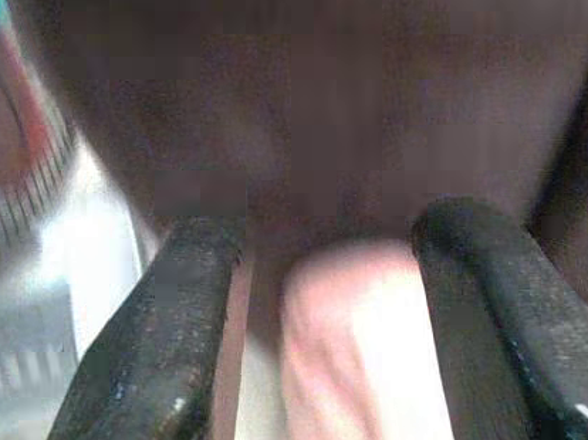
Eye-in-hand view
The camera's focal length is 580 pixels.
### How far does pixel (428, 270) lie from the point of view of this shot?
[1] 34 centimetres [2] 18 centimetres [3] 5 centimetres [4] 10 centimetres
[4] 10 centimetres

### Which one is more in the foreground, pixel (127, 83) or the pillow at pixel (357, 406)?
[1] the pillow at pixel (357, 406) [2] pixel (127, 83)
[2] pixel (127, 83)

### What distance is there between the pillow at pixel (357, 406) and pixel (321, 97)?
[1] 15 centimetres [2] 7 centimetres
[1] 15 centimetres

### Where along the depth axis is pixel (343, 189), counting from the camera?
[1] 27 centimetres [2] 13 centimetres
[1] 27 centimetres

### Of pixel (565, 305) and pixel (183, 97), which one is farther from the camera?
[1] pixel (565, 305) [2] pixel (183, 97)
[2] pixel (183, 97)

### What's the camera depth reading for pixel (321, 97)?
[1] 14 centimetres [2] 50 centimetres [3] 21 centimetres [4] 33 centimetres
[3] 21 centimetres

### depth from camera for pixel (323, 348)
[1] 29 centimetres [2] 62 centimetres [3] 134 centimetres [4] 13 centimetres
[1] 29 centimetres

